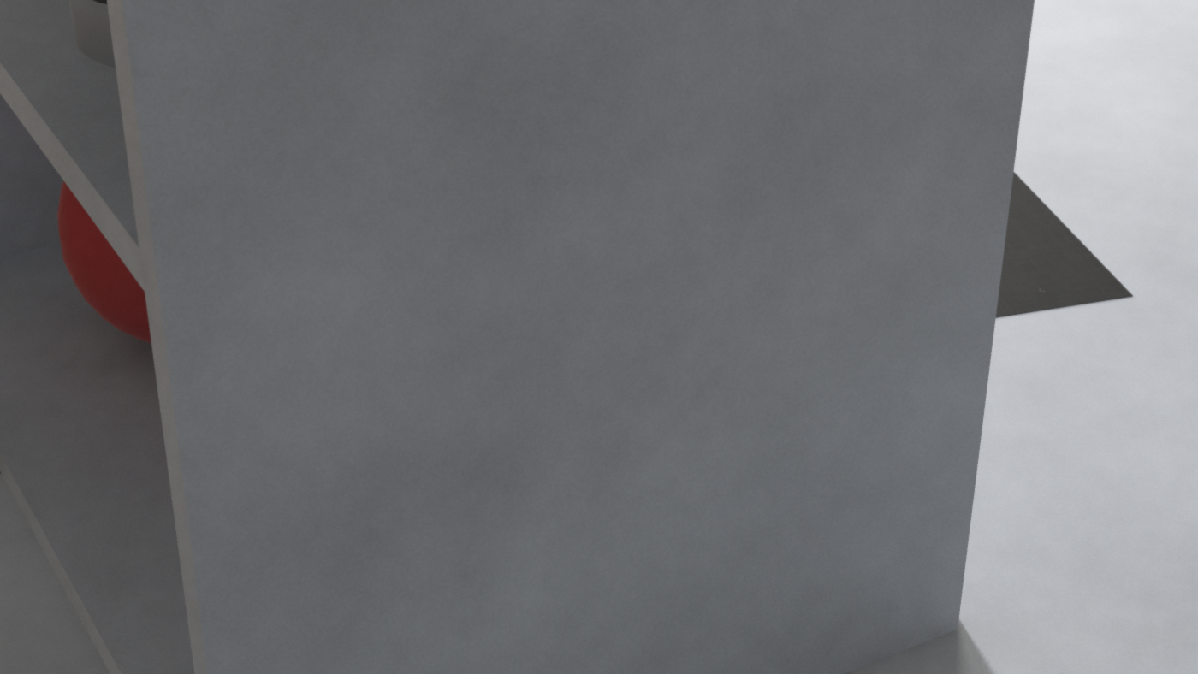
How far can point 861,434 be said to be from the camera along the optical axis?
20.04 inches

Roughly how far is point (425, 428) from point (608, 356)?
0.144 ft

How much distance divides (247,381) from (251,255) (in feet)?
0.091

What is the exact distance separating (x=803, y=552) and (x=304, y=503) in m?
0.141

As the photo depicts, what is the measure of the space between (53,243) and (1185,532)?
380 millimetres

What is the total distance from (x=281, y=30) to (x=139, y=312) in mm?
266

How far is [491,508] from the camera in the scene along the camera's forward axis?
1.511ft

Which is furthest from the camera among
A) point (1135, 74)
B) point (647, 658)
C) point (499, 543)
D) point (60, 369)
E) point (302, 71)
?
point (1135, 74)

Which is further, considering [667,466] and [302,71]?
[667,466]

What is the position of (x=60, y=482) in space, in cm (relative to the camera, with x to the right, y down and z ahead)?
(-15.3, 4.2, 60.3)

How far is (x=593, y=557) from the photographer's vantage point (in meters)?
0.484

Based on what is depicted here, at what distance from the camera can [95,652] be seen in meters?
0.557

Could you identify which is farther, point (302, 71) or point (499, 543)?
point (499, 543)

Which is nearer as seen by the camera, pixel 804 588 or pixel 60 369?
pixel 804 588

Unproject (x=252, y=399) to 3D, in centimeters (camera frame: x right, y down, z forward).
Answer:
(-6.8, 1.2, 41.5)

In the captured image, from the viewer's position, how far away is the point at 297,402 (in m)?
0.421

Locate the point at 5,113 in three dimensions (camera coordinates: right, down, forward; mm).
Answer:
(-192, -72, 686)

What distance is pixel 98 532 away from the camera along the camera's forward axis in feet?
1.916

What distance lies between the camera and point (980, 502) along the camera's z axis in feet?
2.013

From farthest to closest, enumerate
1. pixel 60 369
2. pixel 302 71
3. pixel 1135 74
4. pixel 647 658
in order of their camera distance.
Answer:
pixel 1135 74, pixel 60 369, pixel 647 658, pixel 302 71

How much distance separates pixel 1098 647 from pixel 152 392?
0.942 ft

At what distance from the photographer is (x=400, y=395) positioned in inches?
17.05

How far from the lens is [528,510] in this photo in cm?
46.6
